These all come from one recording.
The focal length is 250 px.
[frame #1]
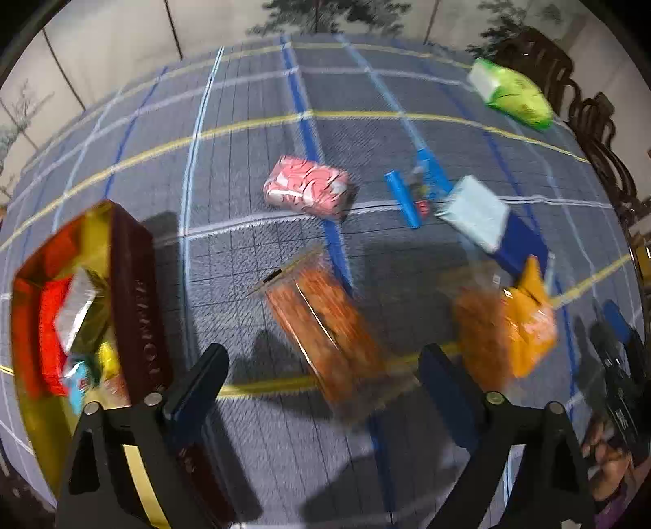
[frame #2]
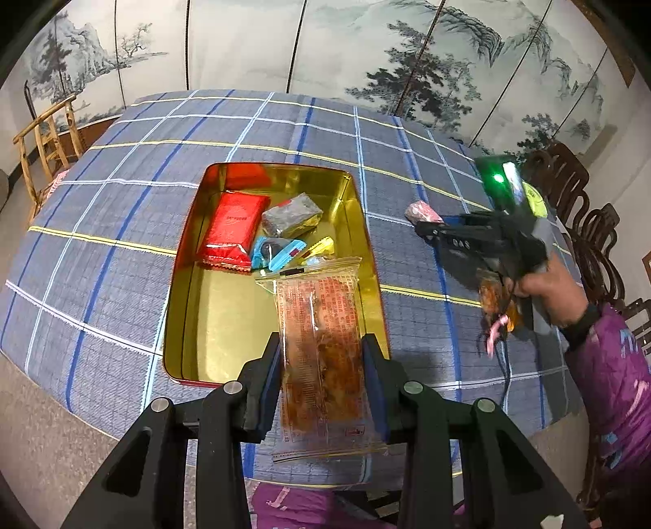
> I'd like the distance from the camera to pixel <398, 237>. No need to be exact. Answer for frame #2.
318 mm
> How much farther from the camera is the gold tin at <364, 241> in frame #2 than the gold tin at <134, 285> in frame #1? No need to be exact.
124 mm
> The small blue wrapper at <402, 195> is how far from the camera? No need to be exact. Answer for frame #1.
159 mm
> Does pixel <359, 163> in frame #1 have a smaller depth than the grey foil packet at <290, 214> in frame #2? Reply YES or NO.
YES
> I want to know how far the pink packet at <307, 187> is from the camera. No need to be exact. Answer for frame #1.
146 mm
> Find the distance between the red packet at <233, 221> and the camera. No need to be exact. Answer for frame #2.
257 mm
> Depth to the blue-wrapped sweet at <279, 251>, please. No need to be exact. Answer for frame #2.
235 mm
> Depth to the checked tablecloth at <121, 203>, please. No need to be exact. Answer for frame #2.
255 mm
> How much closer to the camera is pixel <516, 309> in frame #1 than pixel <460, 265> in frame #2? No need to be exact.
189 mm
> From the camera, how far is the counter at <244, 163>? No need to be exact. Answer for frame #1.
180 mm
